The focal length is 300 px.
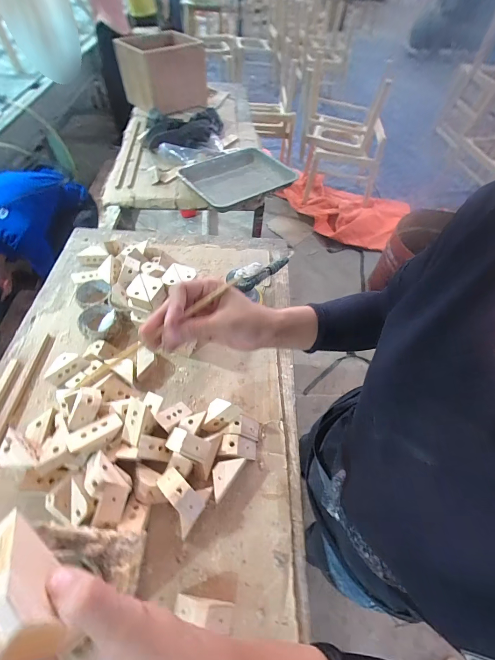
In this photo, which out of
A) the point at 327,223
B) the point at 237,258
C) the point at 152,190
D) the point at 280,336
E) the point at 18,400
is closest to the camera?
the point at 280,336

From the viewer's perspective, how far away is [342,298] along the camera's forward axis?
413 mm

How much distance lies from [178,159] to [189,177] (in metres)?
0.139

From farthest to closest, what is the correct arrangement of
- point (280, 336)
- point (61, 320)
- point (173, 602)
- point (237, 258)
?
point (237, 258)
point (61, 320)
point (173, 602)
point (280, 336)

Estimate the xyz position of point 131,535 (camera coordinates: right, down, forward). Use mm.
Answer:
(-148, 262, 377)

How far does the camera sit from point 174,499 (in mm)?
454

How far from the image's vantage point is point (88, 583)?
169 millimetres

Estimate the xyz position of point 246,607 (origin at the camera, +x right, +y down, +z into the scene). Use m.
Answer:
(-0.001, 0.411, 0.438)

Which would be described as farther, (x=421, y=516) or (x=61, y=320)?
(x=61, y=320)

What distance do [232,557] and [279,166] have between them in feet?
4.307

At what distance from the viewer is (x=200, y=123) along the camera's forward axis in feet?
4.371

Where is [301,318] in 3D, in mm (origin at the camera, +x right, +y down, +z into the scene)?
(65, -14, 352)

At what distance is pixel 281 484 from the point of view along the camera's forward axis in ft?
1.764

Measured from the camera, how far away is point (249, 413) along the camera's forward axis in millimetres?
610

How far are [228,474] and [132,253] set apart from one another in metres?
0.584

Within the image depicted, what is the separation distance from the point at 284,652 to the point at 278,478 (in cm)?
31.2

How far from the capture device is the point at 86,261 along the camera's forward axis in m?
0.815

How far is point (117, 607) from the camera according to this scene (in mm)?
168

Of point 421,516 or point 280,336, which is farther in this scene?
point 280,336

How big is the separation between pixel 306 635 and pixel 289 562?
8.6 centimetres

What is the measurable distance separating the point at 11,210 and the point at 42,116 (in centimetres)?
117.3

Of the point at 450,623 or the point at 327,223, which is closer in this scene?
the point at 450,623

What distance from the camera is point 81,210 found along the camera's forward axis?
1.453m
